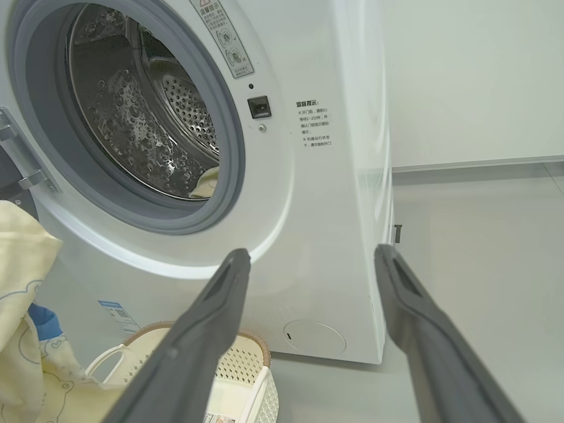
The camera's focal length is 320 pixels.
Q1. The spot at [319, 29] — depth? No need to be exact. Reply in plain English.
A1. The camera is 26 centimetres from the spot at [319, 29].

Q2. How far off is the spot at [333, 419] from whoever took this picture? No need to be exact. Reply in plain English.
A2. Looks like 47 centimetres.

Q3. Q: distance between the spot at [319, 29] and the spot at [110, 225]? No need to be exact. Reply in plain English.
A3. I'd say 46 centimetres.

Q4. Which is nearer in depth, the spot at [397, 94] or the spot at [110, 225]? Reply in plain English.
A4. The spot at [110, 225], by the look of it.

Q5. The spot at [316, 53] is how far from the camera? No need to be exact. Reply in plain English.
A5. About 27 centimetres.

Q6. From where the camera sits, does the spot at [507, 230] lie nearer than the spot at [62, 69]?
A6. no

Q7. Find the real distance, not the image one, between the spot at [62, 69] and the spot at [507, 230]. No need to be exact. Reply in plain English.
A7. They're about 92 centimetres apart.

